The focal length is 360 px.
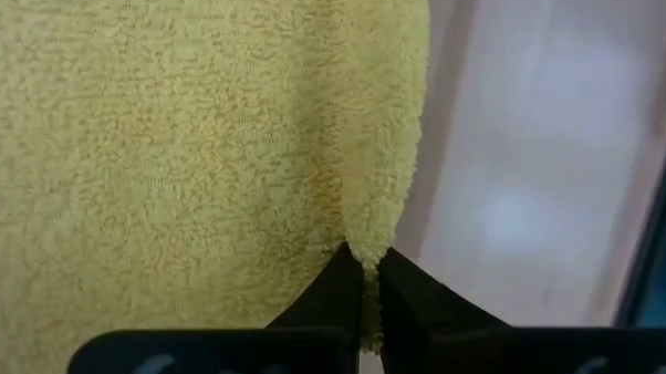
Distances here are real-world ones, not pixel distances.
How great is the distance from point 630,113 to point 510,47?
0.077 meters

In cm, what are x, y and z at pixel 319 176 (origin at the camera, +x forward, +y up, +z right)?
(11.4, 0.3, -0.4)

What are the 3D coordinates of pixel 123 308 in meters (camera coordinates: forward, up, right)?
(0.102, -0.035, -0.061)

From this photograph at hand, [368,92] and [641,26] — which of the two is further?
[641,26]

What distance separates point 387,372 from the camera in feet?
0.269

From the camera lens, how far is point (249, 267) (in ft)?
0.367

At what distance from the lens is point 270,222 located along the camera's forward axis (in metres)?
0.112

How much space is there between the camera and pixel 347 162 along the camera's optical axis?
0.111 m

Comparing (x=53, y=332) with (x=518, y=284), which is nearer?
(x=53, y=332)

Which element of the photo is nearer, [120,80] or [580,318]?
[120,80]

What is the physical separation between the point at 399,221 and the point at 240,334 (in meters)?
0.104

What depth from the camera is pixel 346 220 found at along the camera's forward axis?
11.0cm

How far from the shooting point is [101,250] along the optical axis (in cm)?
9.9

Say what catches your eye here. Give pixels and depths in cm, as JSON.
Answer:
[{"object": "yellow towel", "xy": [362, 231], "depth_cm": 10.1}]

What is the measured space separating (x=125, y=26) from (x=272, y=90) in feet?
0.138

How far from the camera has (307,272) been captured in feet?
0.378

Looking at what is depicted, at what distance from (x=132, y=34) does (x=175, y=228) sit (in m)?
0.054

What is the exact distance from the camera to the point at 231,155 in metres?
0.107
